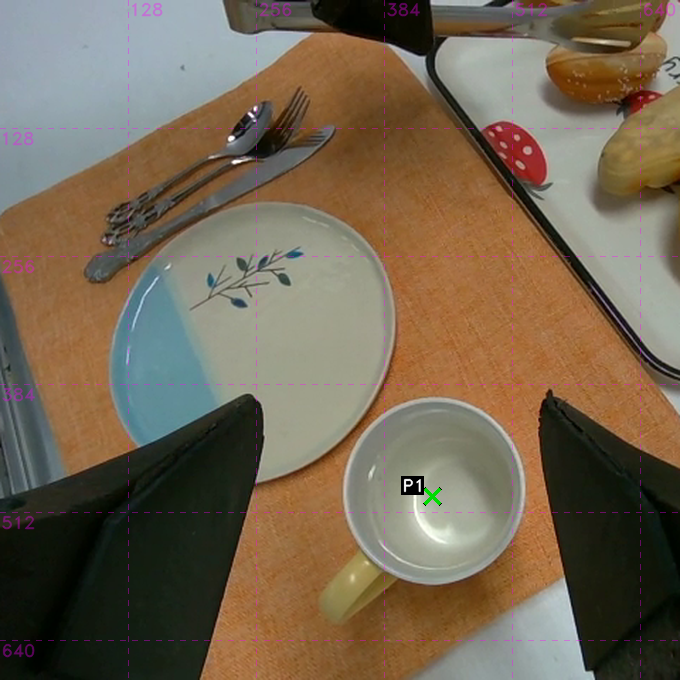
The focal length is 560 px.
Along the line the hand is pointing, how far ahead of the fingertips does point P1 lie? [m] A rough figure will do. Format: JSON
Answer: {"value_m": 0.06}
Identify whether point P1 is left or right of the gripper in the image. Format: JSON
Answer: {"value": "right"}
